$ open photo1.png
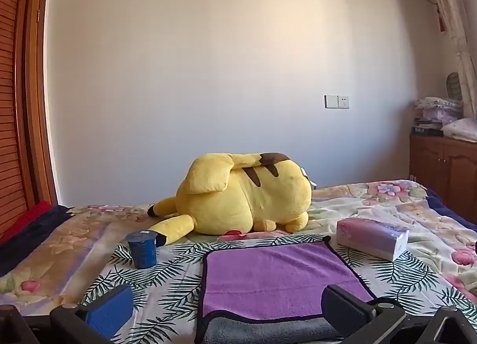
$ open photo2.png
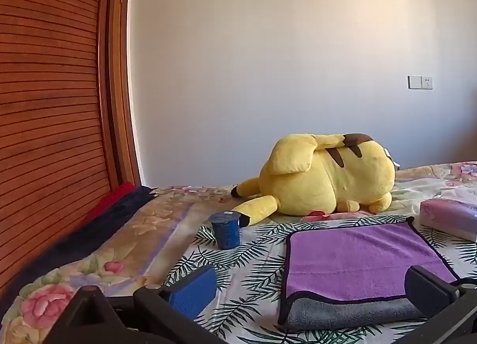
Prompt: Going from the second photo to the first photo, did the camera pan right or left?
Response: Right

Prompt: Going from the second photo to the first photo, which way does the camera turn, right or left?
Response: Right

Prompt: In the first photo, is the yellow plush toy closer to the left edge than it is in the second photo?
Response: Yes

